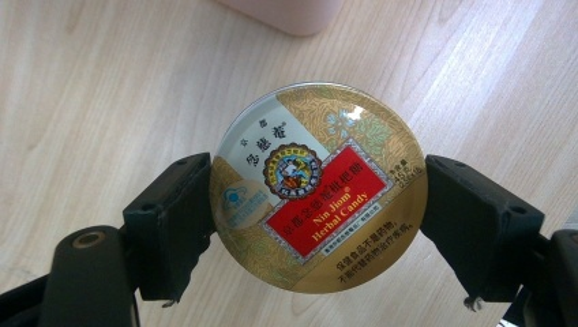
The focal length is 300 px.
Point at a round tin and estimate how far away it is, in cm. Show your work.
Pixel: (319, 179)
Edge pixels: (210, 188), (426, 188)
Apparent span = 426 - 210 = 216 px
Physical span ~ 6.5 cm
Depth = focal length * physical span / apparent span = 300 * 6.5 / 216 = 9.0 cm
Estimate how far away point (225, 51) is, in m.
0.194
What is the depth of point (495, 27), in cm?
17.4
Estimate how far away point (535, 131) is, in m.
0.179
